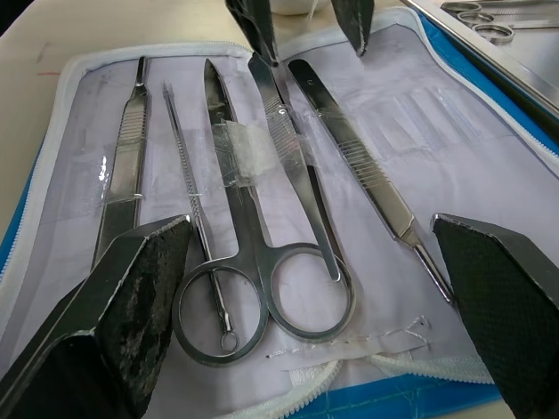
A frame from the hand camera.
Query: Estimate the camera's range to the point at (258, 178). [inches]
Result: 4.6 inches
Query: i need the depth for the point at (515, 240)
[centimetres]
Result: 7.1 centimetres
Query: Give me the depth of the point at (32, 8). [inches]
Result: 9.1 inches
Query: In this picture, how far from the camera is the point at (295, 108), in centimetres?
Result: 13.8 centimetres
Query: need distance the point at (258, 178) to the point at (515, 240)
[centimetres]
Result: 7.4 centimetres
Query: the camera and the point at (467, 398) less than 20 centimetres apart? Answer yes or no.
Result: Yes
